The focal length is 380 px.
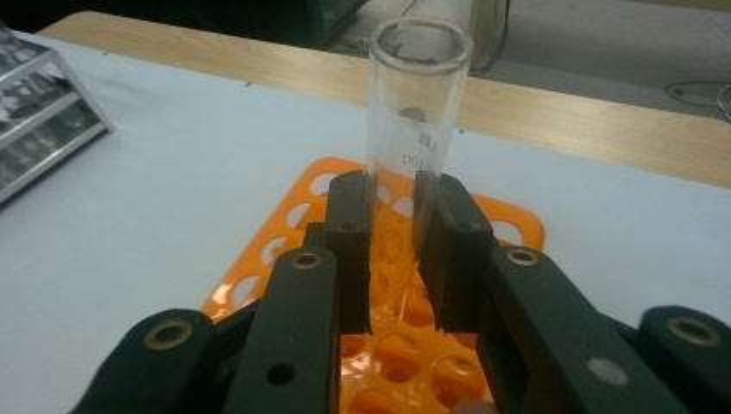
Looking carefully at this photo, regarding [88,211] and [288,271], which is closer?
[288,271]

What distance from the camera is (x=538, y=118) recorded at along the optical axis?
31.6cm

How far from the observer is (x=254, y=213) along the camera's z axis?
0.823 feet

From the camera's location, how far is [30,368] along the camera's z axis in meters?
0.197

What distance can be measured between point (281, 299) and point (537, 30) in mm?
1960

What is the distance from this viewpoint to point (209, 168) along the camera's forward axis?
11.10 inches

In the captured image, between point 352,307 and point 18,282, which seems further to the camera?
point 18,282

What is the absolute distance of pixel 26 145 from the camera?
275 millimetres

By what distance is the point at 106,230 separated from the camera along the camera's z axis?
25.2cm

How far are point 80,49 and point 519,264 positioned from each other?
1.766ft

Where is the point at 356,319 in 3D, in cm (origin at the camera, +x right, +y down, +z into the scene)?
(-0.2, 2.6, 8.5)

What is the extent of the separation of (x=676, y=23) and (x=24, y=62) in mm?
2195

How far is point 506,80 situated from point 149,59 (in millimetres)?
1314

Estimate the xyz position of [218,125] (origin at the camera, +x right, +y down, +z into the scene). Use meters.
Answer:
(-0.123, -0.069, 0.314)

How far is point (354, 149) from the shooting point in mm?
282

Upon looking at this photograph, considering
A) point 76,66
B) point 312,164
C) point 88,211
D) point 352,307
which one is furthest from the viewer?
point 76,66

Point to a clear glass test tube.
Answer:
[418,111]

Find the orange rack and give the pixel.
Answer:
(259, 285)

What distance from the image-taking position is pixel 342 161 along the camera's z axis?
207 mm
